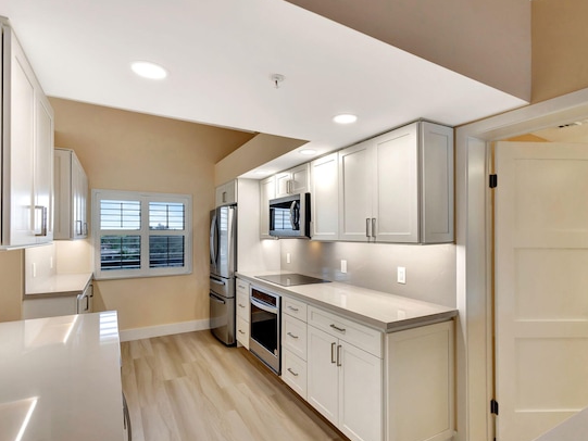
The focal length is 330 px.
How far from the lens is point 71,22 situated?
1123 mm

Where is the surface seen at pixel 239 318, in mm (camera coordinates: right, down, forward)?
(-656, 1207, 4052)

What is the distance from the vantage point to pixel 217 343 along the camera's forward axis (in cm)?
434

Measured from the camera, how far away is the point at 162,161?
15.8 feet

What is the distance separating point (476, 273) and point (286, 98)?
64.2 inches

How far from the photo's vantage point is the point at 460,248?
6.86 ft

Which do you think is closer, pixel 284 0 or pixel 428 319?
pixel 284 0

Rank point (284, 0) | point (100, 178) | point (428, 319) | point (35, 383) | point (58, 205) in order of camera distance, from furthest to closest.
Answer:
point (100, 178) → point (58, 205) → point (428, 319) → point (35, 383) → point (284, 0)

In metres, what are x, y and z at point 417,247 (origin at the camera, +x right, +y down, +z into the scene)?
(0.95, 0.20, 2.45)

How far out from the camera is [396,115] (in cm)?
200

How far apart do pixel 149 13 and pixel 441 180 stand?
1.82 metres

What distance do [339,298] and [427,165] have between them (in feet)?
3.87

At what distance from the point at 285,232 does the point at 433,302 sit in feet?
5.59

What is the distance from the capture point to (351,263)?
10.4ft

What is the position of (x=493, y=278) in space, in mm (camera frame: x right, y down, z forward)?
(1372, 398, 2165)

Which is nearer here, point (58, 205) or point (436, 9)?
point (436, 9)

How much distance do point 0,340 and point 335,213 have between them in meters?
2.26

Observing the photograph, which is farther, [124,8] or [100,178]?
[100,178]

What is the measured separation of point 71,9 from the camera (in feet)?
3.47

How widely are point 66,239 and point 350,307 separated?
102 inches

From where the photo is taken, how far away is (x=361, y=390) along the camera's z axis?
2.04 m

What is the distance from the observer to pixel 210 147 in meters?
5.10

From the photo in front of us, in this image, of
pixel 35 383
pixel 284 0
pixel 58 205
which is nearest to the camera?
pixel 284 0
